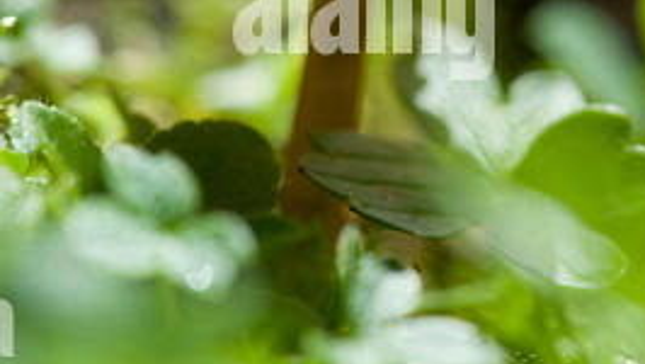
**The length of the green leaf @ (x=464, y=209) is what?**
24 mm

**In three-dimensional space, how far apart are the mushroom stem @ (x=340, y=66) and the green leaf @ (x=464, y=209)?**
28 mm

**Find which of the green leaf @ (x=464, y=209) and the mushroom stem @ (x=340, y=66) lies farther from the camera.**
The mushroom stem

